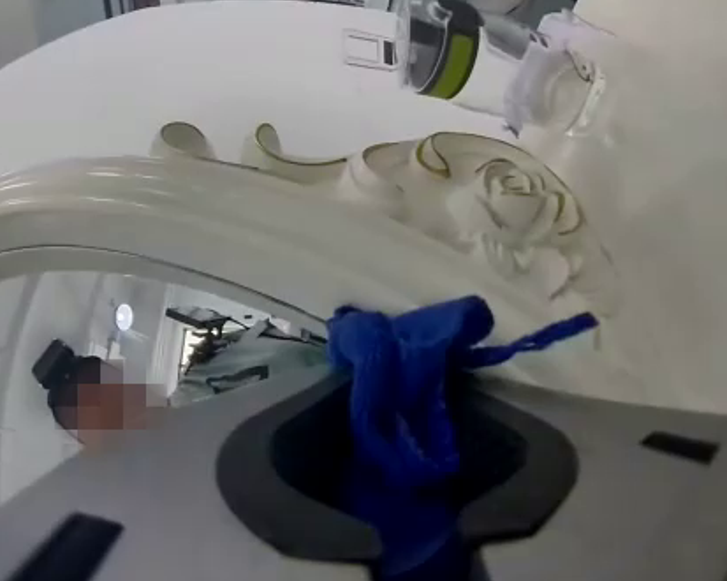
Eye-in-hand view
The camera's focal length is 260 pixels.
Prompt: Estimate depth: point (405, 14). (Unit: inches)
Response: 3.6 inches

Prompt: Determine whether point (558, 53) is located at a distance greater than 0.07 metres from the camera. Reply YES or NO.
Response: YES

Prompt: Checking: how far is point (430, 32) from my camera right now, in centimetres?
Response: 9.4 centimetres

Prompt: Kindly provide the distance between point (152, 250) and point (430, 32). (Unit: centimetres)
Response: 18.2 centimetres

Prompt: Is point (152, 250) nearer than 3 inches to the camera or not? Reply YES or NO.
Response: NO

